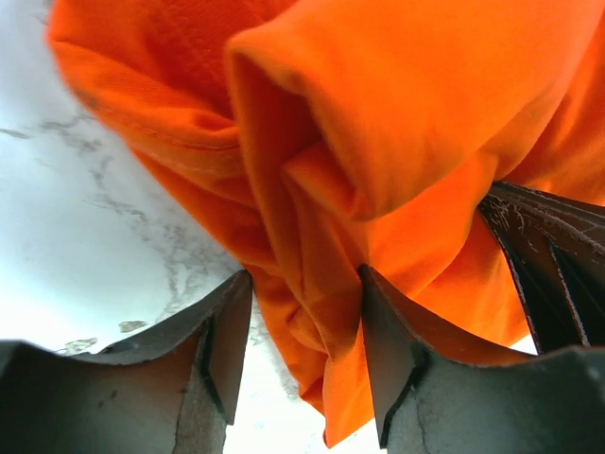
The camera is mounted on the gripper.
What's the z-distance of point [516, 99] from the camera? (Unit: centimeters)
That's 9.9 centimeters.
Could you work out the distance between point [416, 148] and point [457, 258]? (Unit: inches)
Close to 3.7 inches.
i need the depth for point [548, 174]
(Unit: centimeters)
It's 15.2 centimeters away.
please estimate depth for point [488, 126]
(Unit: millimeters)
It's roughly 97 millimeters from the lens.
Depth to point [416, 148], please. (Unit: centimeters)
8.8 centimeters from the camera.
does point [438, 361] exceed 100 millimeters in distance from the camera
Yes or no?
no
